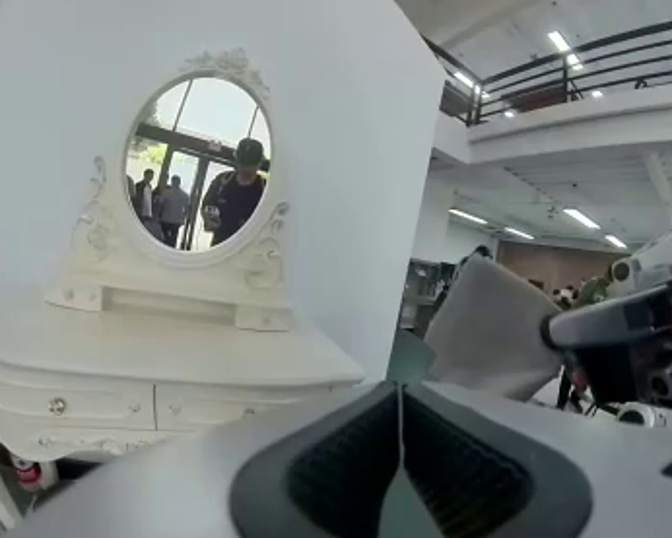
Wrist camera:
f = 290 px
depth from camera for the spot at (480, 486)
6.4 cm.
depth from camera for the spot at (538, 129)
258.5 cm.
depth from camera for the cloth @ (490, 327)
17.7 cm.
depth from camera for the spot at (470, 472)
6.8 cm.
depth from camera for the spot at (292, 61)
100.2 cm.
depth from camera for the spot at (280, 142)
104.7 cm.
